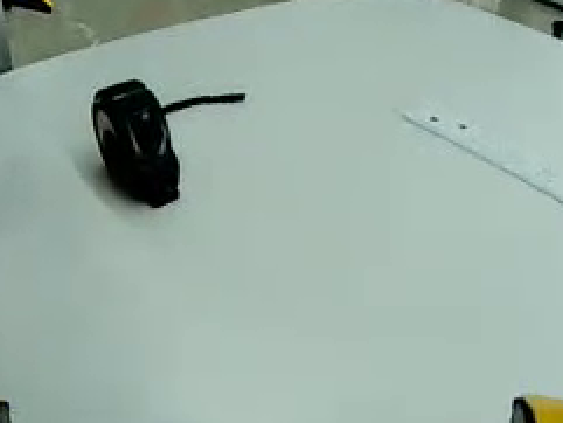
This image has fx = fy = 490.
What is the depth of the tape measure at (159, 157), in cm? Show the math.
Actual size ≈ 8.3 cm
Opposite edges: (153, 207), (167, 105)
Apparent size = √((167 − 153)² + (207 − 105)²) = 103 px
Depth = focal length × actual size ÷ apparent size = 490 × 8.3 ÷ 103 = 39.5 cm
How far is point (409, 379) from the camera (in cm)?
27.0
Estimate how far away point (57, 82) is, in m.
0.60
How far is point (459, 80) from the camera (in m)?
0.65
